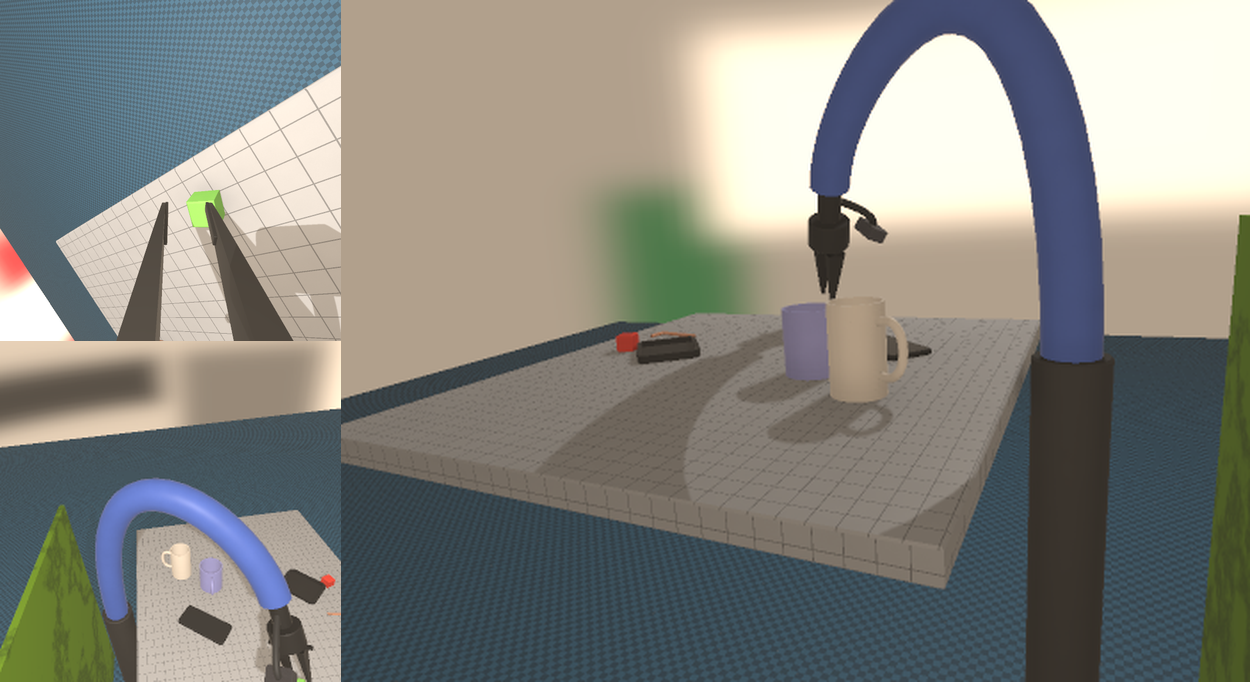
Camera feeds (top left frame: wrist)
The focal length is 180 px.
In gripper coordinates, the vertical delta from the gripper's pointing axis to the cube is 0.010 m down.
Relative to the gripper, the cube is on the right.
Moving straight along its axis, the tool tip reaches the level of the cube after 0.010 m.
